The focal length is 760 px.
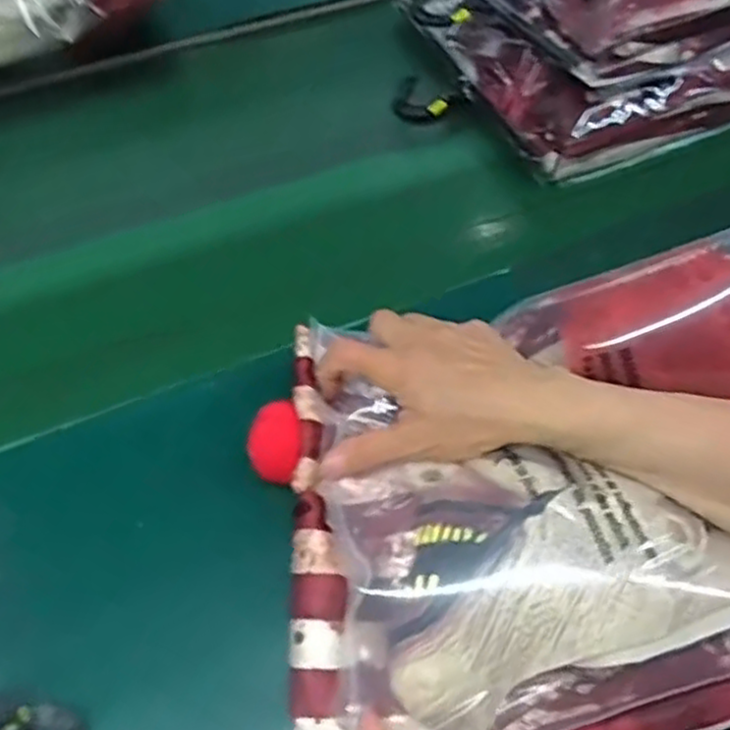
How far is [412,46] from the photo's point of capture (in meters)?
0.74

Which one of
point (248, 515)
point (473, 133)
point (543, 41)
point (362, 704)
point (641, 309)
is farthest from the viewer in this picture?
point (473, 133)

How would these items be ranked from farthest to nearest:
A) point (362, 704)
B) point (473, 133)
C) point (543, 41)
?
point (473, 133) → point (543, 41) → point (362, 704)

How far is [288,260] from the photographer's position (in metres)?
0.67

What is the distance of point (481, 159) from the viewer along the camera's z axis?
686 mm

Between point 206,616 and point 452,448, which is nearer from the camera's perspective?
point 452,448

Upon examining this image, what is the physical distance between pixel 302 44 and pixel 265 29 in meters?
0.04

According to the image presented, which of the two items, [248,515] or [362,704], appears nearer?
[362,704]

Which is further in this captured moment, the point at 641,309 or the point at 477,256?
the point at 477,256

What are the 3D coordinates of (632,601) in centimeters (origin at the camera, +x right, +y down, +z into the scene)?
(14.3, 12.6, 40.3)

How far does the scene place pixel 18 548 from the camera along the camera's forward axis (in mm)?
501

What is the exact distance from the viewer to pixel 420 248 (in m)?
0.65

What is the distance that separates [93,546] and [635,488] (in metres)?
0.35

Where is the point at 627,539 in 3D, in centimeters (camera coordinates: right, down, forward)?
(14.2, 9.4, 40.7)

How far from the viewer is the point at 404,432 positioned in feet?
1.52

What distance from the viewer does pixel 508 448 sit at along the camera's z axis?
0.46 m

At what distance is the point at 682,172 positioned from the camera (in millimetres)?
640

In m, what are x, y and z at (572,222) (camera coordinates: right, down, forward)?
(0.170, -0.117, 0.604)

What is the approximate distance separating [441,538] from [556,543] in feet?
0.22

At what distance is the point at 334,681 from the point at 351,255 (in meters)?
0.36

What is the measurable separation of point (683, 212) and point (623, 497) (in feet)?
0.95

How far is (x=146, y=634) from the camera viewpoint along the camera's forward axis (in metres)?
0.50

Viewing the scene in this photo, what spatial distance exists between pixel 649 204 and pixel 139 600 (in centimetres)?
48.4
